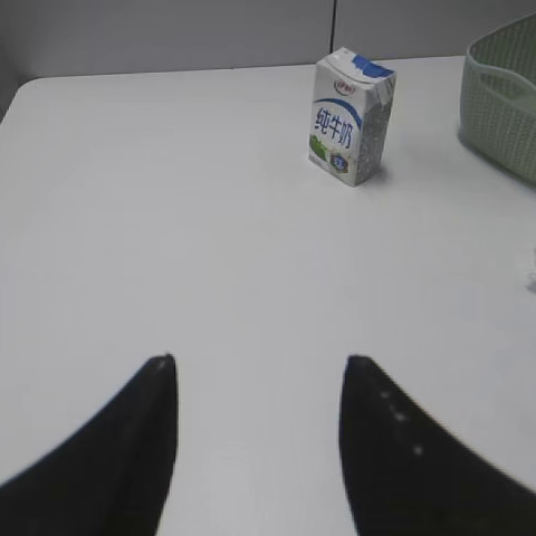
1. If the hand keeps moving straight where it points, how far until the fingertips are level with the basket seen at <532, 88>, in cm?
36.8 cm
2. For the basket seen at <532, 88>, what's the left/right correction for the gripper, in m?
0.226 m right
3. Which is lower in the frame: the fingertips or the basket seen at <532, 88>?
the fingertips
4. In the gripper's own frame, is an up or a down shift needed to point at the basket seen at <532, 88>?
up
